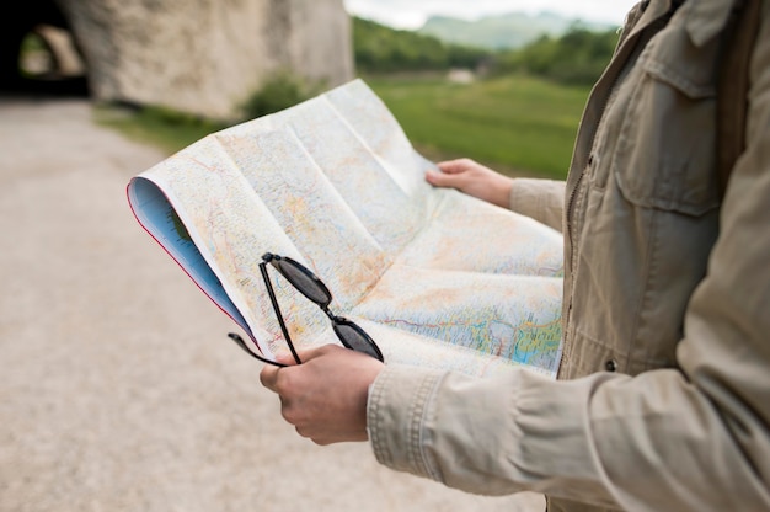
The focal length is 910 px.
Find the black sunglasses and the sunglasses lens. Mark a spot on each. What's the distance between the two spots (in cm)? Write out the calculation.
Black sunglasses: at (314, 296), depth ≈ 79.6 cm
Sunglasses lens: at (304, 282), depth ≈ 79.8 cm
Gap in the image plane ≈ 1.5 cm
Depth gap = 79.8 - 79.6 = 0.2 cm
Straight-line distance = √(gap in the image plane² + depth gap²) = √(1.5² + 0.2²) = 1.5 cm
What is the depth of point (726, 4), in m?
0.642
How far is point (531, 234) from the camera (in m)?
0.985
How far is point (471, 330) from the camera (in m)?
0.862
